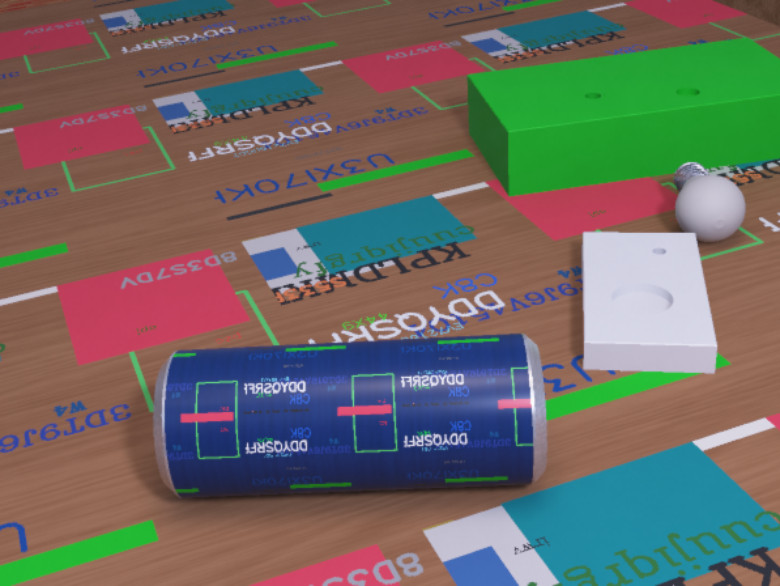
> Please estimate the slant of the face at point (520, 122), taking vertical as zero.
89 deg
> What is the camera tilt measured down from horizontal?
31 deg
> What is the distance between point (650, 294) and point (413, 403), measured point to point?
162mm
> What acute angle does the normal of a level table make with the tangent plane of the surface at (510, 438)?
15 deg
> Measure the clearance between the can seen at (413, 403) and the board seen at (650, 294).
45mm
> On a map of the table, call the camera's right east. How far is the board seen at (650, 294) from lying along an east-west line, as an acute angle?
82 deg
